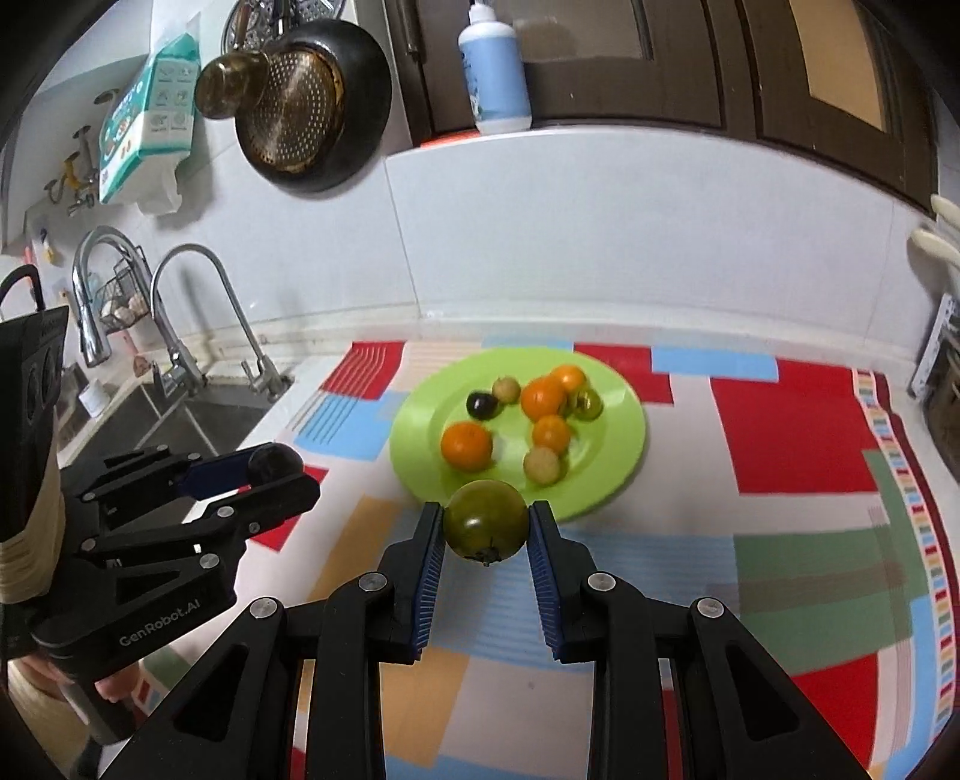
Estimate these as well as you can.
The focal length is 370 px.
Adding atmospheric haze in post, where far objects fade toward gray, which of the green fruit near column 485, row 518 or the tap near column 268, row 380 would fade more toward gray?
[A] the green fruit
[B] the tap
[B] the tap
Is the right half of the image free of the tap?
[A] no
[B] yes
[B] yes
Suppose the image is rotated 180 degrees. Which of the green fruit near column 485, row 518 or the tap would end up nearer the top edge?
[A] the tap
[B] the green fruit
[B] the green fruit
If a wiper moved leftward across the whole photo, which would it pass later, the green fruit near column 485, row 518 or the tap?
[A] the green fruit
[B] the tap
[B] the tap
